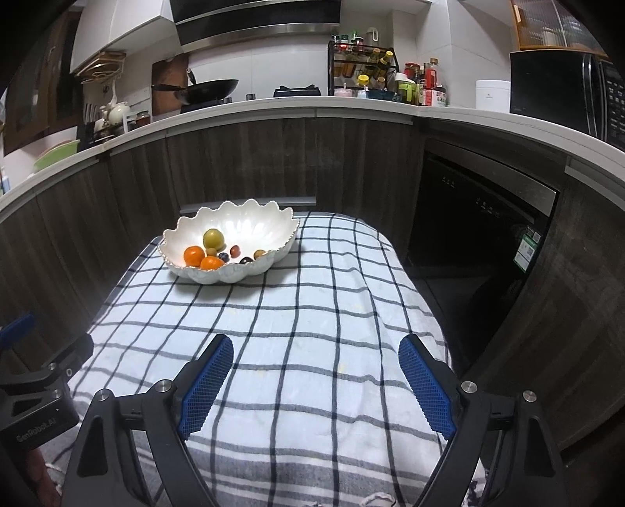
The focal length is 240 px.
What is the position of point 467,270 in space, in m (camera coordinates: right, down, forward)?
(0.416, 0.003, 0.568)

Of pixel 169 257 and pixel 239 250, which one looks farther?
pixel 239 250

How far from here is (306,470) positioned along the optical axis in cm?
16.5

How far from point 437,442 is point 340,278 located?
29.6 cm

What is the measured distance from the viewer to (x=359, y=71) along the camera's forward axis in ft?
2.993

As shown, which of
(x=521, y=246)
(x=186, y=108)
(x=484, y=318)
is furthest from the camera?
(x=186, y=108)

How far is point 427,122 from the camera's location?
669mm

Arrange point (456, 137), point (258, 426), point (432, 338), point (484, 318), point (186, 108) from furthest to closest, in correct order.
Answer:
point (186, 108) → point (456, 137) → point (484, 318) → point (432, 338) → point (258, 426)

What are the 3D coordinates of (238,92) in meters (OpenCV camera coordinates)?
(-0.438, -1.003, 1.048)

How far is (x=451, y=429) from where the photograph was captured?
0.054m

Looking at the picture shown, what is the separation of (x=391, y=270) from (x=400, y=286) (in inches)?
1.94

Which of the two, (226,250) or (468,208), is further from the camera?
(468,208)

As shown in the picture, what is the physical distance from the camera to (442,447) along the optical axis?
6.60 inches

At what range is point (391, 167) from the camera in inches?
32.38

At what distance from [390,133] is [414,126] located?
0.338 ft

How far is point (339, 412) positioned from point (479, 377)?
19.41 inches

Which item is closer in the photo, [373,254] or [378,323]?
[378,323]

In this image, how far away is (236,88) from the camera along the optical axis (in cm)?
103.2

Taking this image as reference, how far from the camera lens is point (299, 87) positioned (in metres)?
1.059

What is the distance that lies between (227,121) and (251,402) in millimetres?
859

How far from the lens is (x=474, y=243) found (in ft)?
1.719

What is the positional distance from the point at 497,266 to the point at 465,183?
0.241m

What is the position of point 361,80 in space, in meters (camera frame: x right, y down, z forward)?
(0.211, -0.873, 0.849)
